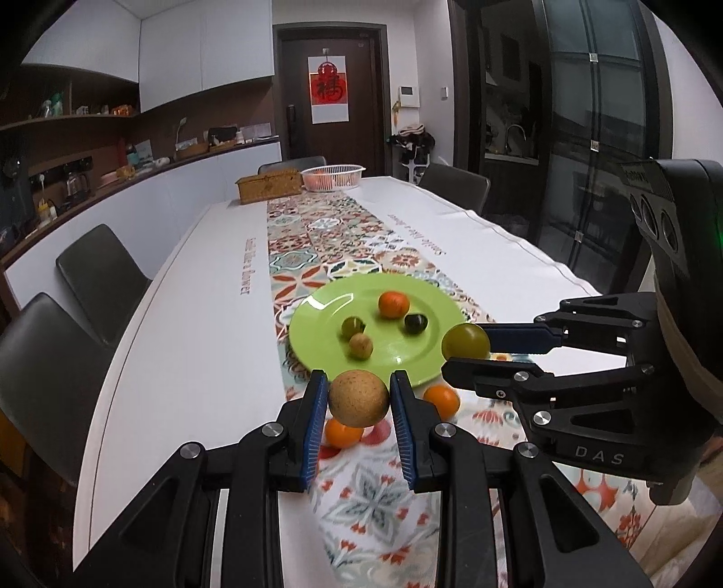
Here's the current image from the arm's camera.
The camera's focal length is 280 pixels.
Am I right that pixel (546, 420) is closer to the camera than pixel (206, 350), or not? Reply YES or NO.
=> YES
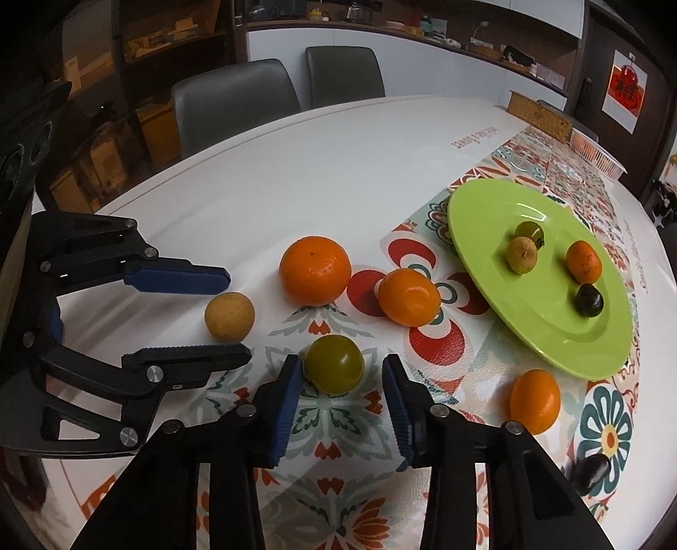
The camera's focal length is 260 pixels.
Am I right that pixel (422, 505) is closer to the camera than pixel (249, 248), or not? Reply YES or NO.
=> YES
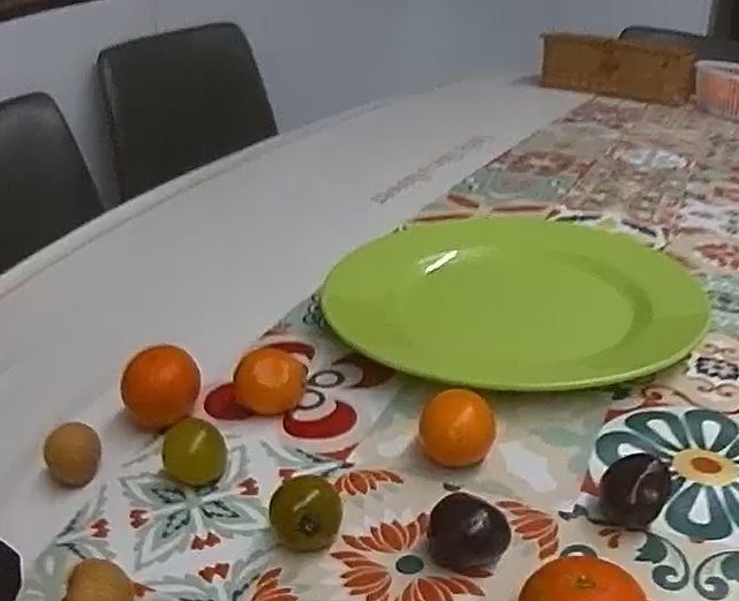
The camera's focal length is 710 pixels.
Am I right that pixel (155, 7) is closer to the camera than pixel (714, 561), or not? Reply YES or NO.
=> NO
